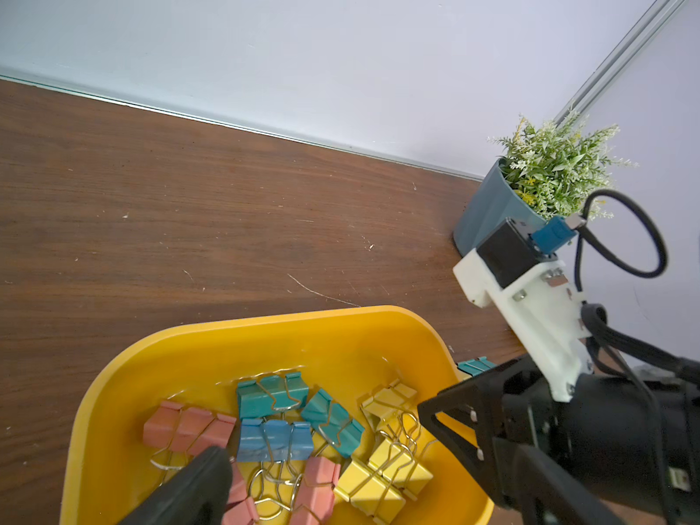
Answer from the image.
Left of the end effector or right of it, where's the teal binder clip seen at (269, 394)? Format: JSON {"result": "left"}
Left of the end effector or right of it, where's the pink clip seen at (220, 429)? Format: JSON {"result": "left"}
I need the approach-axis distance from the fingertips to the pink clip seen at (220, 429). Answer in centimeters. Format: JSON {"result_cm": 8}
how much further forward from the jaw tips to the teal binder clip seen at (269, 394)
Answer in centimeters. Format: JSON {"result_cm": 11}
